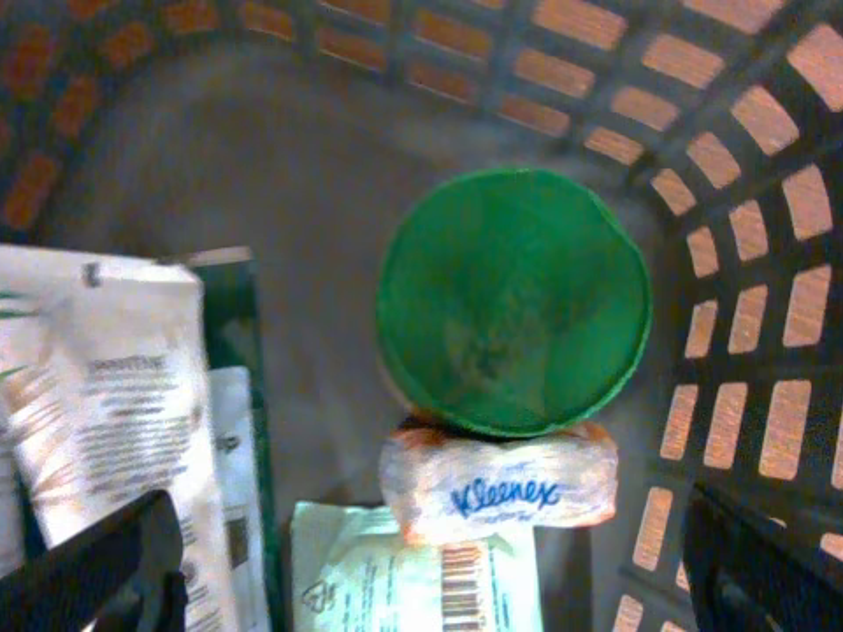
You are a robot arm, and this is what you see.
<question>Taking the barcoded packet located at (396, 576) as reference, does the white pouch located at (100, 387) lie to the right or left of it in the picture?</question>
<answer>left</answer>
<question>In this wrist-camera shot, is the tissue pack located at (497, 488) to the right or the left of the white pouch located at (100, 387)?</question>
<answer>right</answer>
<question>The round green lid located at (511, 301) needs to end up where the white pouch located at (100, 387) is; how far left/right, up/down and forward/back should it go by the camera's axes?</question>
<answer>left by 11.2 centimetres; down by 2.4 centimetres; forward by 2.7 centimetres</answer>
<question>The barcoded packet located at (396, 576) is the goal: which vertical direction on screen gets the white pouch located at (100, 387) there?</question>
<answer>down</answer>
